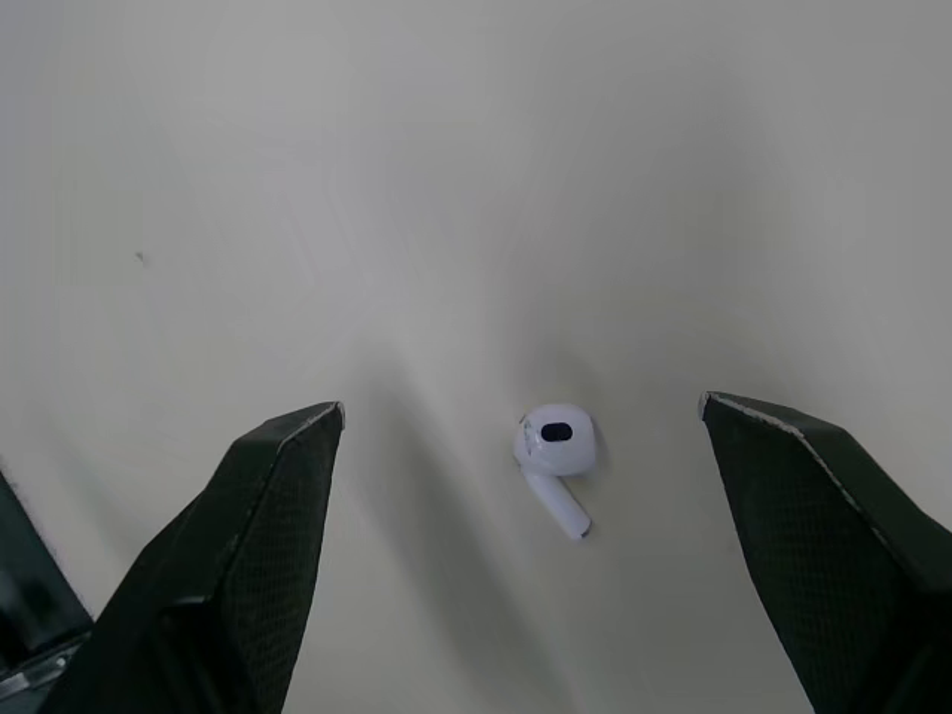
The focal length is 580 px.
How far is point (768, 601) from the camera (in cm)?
8.0
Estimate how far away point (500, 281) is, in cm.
12.8
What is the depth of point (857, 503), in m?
0.064
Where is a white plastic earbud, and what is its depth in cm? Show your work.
Position in the image: (557, 432)
Endpoints: (555, 405), (555, 518)
Size in pixels = 518 - 405 = 113 px
Physical size ≈ 2.7 cm
Distance from the camera = focal length · physical size / size in pixels = 580 · 2.7 / 113 = 13.9 cm
